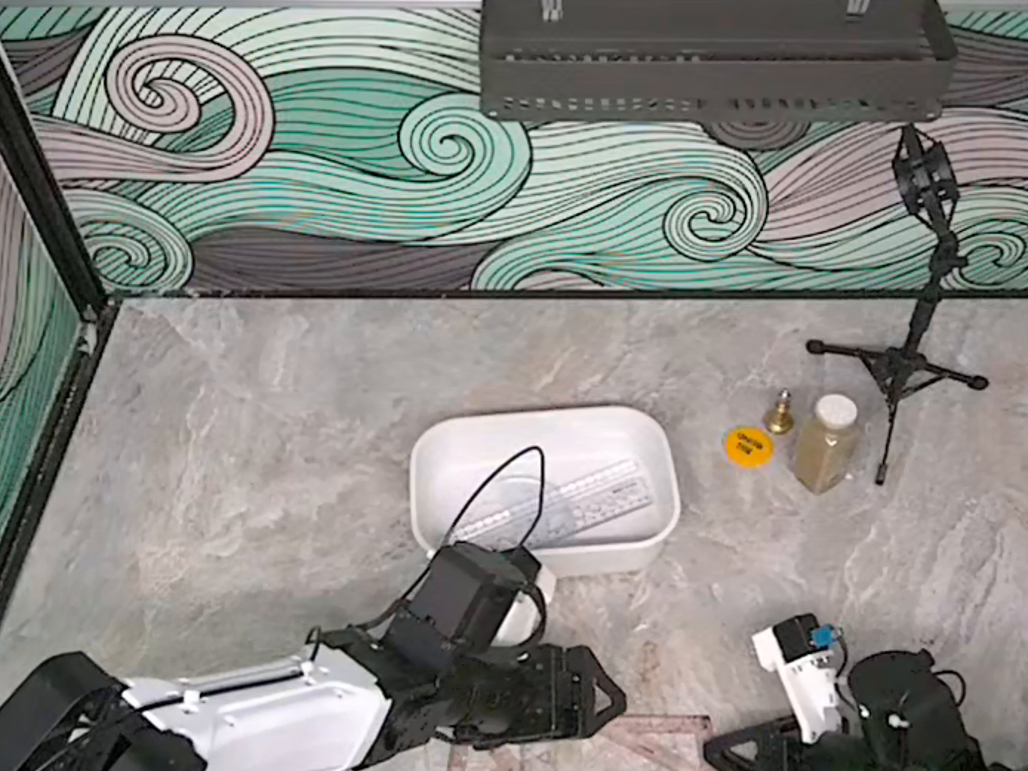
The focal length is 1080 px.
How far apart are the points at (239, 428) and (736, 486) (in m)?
0.511
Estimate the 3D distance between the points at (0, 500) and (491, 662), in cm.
60.6
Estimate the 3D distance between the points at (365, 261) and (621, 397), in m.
0.337
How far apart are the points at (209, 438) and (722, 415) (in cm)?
53.2
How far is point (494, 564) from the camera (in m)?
0.743
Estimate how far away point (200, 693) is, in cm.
53.4
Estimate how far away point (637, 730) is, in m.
0.906
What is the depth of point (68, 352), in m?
1.242
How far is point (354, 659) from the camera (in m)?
0.655
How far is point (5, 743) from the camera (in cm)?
47.2
